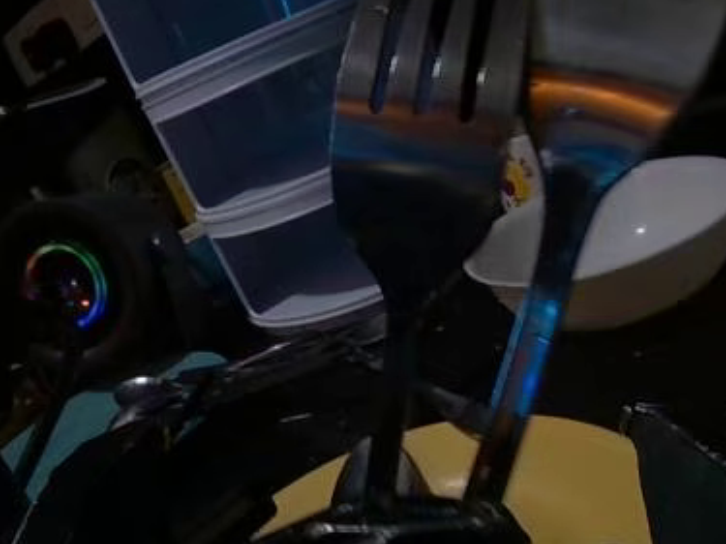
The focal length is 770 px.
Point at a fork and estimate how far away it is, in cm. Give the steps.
Location: (434, 68)
Endpoints: (334, 171), (497, 188)
Apparent size = √((497 − 334)² + (188 − 171)²) = 164 px
Physical size ≈ 2.6 cm
Depth = focal length × physical size ÷ apparent size = 770 × 2.6 ÷ 164 = 12.2 cm
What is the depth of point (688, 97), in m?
0.108
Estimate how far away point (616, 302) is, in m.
0.386
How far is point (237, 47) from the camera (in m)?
0.532
